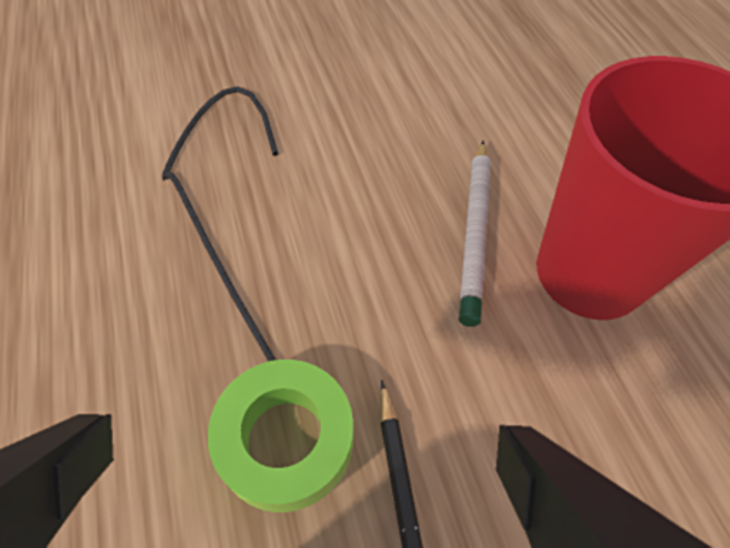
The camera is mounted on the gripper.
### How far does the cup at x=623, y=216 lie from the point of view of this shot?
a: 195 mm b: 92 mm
a

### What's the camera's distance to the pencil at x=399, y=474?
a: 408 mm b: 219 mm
b

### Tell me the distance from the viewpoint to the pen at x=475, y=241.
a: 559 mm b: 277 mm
b

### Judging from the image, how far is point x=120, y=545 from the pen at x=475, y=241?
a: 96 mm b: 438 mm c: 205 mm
c

